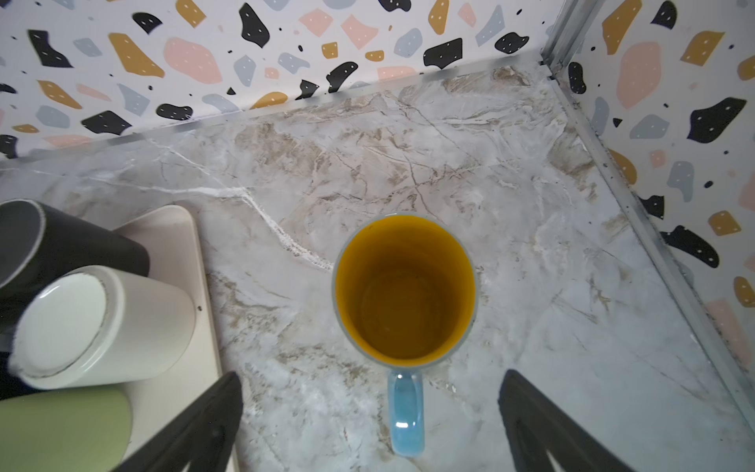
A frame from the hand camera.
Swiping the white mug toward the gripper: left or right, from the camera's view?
right
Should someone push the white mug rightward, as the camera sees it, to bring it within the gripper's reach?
yes
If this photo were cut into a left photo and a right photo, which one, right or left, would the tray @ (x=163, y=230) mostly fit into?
left
